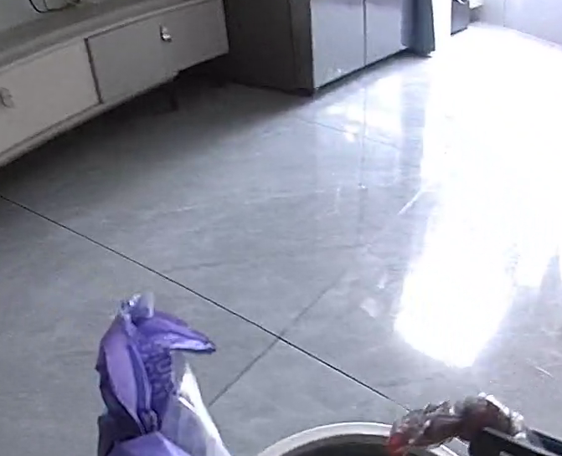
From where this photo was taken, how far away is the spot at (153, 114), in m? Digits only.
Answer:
1.73
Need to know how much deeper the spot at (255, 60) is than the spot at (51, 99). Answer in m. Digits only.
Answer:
0.52
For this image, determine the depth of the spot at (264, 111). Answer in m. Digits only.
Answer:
1.71
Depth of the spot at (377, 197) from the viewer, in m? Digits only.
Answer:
1.26
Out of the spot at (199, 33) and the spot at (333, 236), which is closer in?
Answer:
spot at (333, 236)
